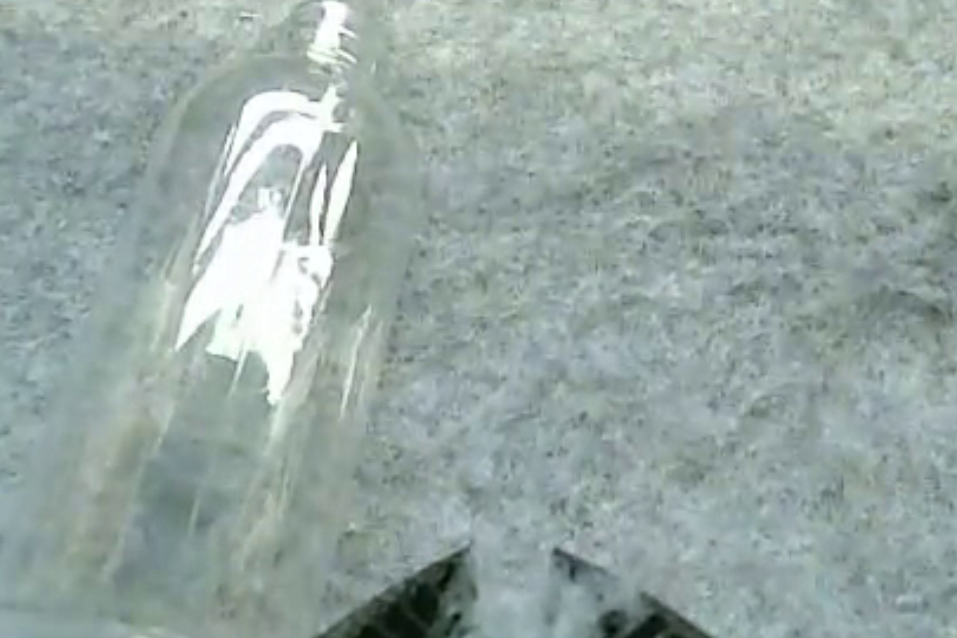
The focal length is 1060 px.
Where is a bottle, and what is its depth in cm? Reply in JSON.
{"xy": [185, 518], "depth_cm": 16.9}
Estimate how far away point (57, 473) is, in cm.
17.0
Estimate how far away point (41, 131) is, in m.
0.196
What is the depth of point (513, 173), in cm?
19.9
